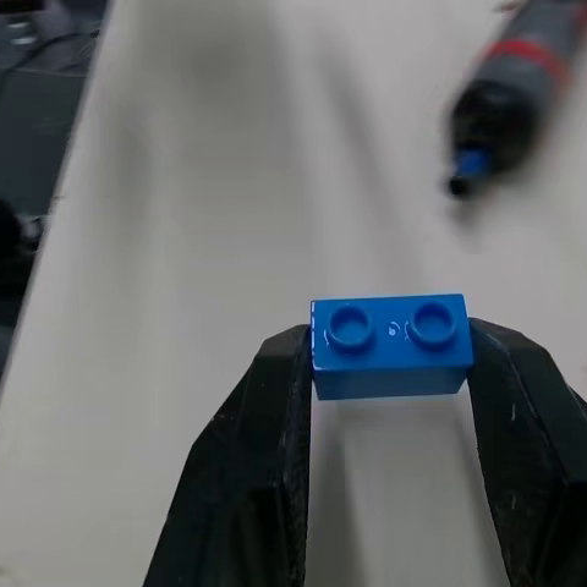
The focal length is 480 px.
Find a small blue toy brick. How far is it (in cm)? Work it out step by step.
Pixel: (390, 345)
Edge pixels: (312, 350), (471, 342)
Span in pixels = √((471 − 312)² + (350 − 342)²) = 159 px
Real span ≈ 3.0 cm
Distance from the camera = focal length × real span ÷ span in pixels = 480 × 3.0 ÷ 159 = 9.1 cm
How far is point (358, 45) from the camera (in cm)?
23.4
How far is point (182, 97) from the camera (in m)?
0.21
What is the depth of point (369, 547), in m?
0.11
